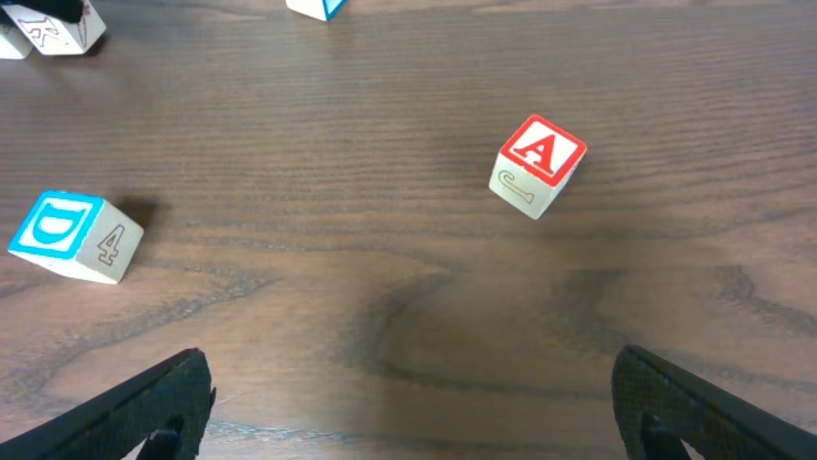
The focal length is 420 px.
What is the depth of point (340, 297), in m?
0.19
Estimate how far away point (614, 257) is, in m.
0.19
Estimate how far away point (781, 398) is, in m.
0.17
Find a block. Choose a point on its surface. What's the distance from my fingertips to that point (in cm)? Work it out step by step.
Where the fingertips would meet: pixel (403, 380), depth ≈ 9.5 cm
Block: pixel (78, 237), depth ≈ 16.8 cm
Ahead = object depth - fingertip depth = 16.8 - 9.5 = 7.3 cm
Right of the fingertips ≈ -13.4 cm
Down from the fingertips ≈ -3.1 cm
Total distance = √(ahead² + right² + down²) = √(7.3² + (-13.4)² + (-3.1)²) = 15.6 cm
